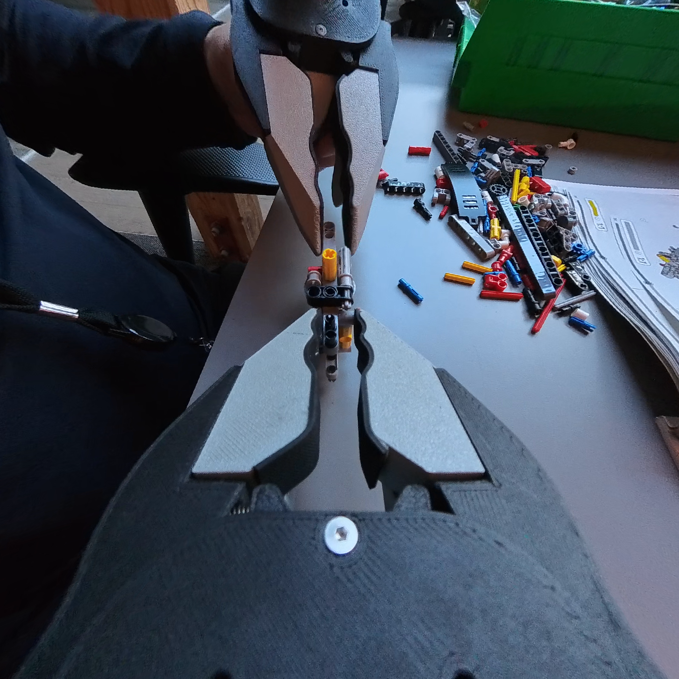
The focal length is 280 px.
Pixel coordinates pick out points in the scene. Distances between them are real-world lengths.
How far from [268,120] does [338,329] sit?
0.114 m

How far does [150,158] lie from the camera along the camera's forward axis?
297mm

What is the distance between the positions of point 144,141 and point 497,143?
14.63 inches

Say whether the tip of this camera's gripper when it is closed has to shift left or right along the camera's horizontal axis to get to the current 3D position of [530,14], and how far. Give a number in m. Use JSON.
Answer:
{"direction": "right", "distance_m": 0.192}

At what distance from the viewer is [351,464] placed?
0.524ft

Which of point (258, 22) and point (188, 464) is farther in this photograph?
point (258, 22)

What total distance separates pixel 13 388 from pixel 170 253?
35.0 cm

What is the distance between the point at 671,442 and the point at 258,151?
0.431m

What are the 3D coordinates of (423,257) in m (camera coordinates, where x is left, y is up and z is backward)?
(-0.072, 0.070, -0.242)

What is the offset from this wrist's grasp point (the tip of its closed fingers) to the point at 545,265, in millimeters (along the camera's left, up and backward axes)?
(-162, 44, -71)

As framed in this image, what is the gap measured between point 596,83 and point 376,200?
0.294 meters

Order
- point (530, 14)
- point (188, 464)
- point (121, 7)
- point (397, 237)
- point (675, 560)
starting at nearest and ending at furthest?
point (188, 464) < point (675, 560) < point (397, 237) < point (530, 14) < point (121, 7)

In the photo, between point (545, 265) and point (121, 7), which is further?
point (121, 7)

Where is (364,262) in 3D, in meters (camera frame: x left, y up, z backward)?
(-0.021, 0.064, -0.238)

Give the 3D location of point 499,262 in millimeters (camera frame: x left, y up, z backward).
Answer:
(-131, 63, -233)

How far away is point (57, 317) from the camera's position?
14.9cm

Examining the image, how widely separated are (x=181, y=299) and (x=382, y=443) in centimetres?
27.0

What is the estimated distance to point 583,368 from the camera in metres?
0.193

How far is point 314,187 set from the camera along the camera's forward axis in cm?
15.4

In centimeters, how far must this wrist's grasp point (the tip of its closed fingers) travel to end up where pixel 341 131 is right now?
10.2

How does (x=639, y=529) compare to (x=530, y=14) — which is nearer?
(x=639, y=529)

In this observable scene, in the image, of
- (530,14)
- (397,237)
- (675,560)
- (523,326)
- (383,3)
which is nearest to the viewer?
(675,560)

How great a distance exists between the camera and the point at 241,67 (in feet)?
0.475

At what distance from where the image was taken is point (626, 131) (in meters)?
0.349

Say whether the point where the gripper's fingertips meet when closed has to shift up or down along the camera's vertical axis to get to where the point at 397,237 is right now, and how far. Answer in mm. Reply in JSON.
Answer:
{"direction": "up", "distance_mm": 77}

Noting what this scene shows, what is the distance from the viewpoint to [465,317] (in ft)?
0.695

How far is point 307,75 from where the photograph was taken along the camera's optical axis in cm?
16.9
